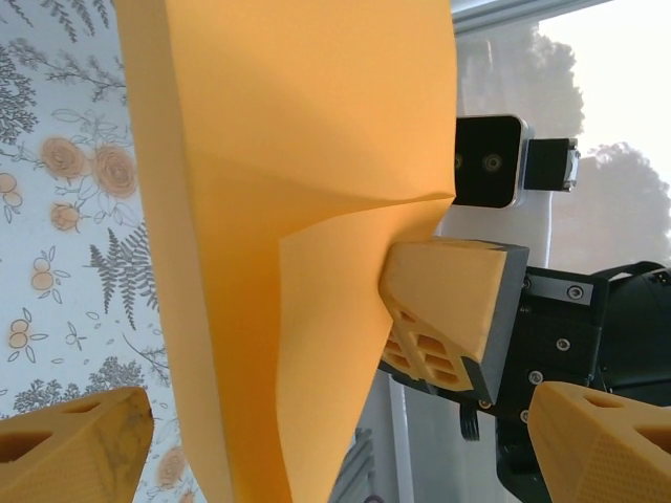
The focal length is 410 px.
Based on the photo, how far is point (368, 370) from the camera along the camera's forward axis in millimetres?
115

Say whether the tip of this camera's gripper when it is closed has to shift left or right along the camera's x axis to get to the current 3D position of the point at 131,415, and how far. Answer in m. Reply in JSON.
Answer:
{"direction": "left", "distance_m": 0.044}

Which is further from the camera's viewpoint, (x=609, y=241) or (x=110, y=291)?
(x=609, y=241)

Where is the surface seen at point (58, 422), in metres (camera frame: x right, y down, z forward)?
(-0.049, 0.031, 0.073)

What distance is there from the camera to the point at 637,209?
2.174 ft

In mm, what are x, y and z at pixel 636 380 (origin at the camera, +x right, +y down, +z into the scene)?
(152, 64, 203)

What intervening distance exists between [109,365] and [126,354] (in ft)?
0.050

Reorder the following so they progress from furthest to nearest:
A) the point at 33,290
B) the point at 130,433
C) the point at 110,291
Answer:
the point at 110,291
the point at 33,290
the point at 130,433

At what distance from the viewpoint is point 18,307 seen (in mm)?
238

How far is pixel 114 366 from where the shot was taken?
0.293 meters

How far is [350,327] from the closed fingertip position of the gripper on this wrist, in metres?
0.021

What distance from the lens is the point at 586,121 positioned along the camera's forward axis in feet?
2.257

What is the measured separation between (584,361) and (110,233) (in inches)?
11.84

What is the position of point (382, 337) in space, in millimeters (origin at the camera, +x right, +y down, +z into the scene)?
(15, 25, 119)

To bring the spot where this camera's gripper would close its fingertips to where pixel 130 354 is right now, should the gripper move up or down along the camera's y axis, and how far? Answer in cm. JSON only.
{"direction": "down", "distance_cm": 4.2}

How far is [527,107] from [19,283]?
2.518ft

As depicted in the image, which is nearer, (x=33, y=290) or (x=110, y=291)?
(x=33, y=290)

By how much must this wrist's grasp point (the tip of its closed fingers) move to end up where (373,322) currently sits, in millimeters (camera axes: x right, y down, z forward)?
(10, -15, 21)

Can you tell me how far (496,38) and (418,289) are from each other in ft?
2.602

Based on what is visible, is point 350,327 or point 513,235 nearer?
point 350,327

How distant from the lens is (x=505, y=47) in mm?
737

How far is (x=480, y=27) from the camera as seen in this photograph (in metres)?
0.736

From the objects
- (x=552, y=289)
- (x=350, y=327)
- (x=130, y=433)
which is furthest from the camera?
(x=552, y=289)

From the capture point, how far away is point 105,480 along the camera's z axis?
0.254 ft

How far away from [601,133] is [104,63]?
0.726 meters

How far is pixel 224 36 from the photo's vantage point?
0.077 meters

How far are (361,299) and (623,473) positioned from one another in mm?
63
